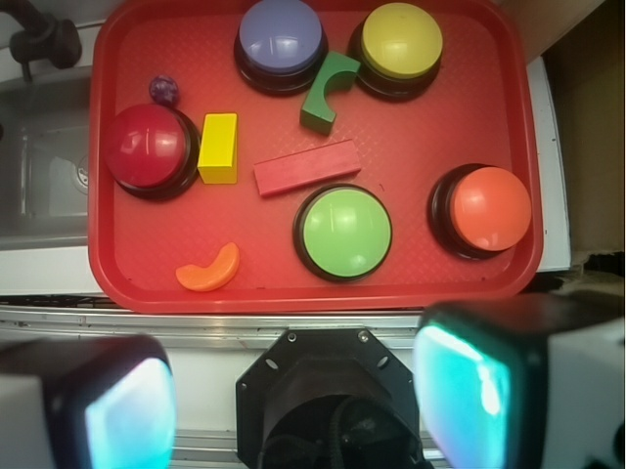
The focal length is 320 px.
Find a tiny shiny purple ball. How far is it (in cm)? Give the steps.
Pixel: (163, 90)
Edges: (149, 86), (178, 94)
Size in pixels = √((178 - 149)² + (94 - 86)²) = 30 px
Actual size ≈ 2.6 cm
Distance from the camera = focal length × actual size / size in pixels = 320 × 2.6 / 30 = 27.7 cm
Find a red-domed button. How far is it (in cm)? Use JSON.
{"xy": [148, 149], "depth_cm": 26.7}
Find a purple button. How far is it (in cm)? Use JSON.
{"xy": [282, 41], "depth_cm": 27.1}
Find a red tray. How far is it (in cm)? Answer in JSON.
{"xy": [489, 98], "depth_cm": 30.9}
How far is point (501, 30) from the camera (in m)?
0.304
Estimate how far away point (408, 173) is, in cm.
30.4
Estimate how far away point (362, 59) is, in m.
0.284
